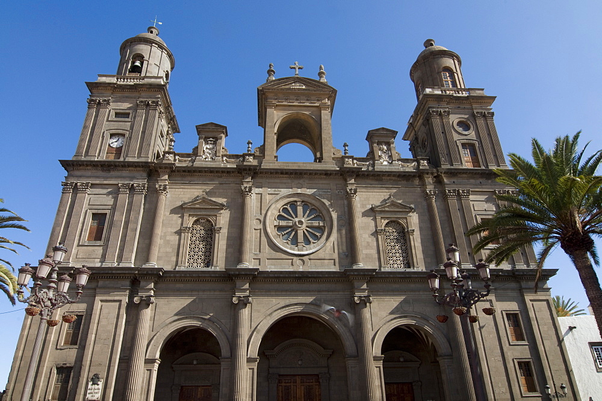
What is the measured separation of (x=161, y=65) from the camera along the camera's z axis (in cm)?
2933

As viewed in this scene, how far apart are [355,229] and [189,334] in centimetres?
1031

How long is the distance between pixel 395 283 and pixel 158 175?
13.9 meters

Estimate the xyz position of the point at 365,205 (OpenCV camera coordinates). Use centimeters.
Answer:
(363, 27, 2367)

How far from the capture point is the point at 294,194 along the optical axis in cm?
2370

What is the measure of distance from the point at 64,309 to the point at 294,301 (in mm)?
10505

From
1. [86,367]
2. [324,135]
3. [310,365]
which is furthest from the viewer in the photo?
[324,135]

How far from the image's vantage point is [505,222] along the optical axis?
17.4 metres

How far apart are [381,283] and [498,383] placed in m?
6.78

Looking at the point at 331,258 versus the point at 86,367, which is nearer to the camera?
the point at 86,367

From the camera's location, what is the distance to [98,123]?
24.8m

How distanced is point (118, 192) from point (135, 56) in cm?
1136

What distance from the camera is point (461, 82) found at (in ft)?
97.1

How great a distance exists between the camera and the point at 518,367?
1966cm

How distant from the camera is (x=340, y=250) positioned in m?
22.2

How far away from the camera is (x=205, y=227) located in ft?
73.9

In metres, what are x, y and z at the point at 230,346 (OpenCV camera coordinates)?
(-3.18, 6.61, 19.14)

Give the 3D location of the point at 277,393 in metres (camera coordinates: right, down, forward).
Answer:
(-1.15, 9.53, 20.88)

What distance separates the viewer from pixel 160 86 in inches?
1021

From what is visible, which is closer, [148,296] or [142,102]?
[148,296]

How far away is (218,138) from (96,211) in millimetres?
7810

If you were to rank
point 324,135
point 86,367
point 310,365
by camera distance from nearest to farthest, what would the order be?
point 86,367, point 310,365, point 324,135
